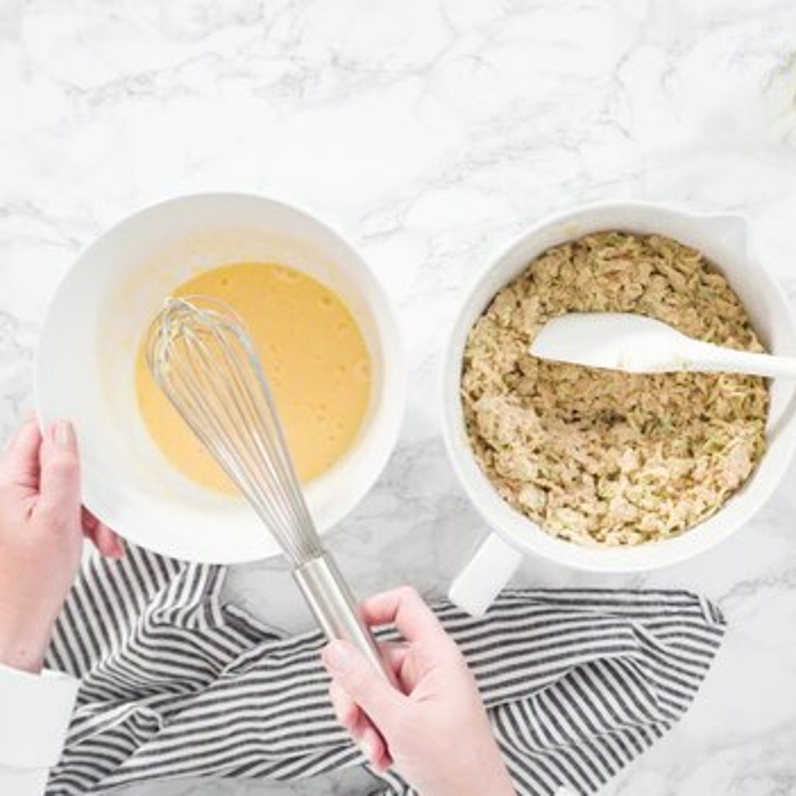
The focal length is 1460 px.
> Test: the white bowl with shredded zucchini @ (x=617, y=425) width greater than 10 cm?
yes
